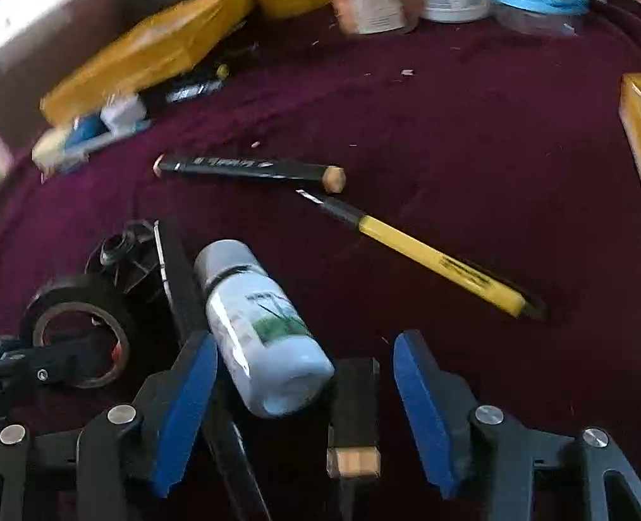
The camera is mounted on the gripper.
Of the two, the surface at <602, 112> and the surface at <171, 38>, which one is farther back? Answer: the surface at <171, 38>
What's the camera's distance to the surface at <366, 303>? Round it. Answer: ~0.17 m
When you look at this photo, can you tell me which of the two, the surface at <30, 202> or the surface at <172, 296>, is positioned farther away from the camera that took it? Answer: the surface at <30, 202>
what is distance of the surface at <82, 48> to the camera
Round it. Answer: ~1.17 m
Can you tell how far the surface at <11, 8> is from the camera? Round it. Answer: ~1.36 m
What is the Euclidean distance between the surface at <171, 38> and the surface at <366, 303>? Round it. Answer: ~0.30 m
